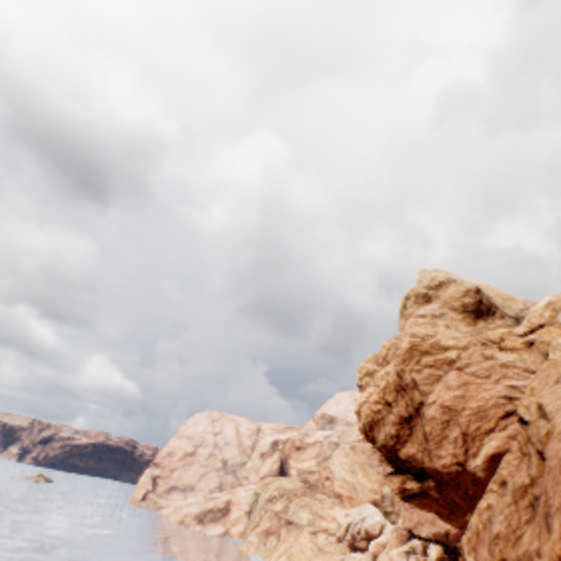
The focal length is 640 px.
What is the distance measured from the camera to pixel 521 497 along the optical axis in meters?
23.3

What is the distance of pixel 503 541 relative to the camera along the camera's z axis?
22.8 metres

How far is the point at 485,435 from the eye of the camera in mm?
50711

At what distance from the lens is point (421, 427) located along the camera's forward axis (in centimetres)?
5603

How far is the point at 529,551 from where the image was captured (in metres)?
20.3

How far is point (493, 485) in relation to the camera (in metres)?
26.5

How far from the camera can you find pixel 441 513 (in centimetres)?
5763

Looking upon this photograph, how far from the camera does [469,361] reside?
56.2 m

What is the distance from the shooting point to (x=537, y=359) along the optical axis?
183ft
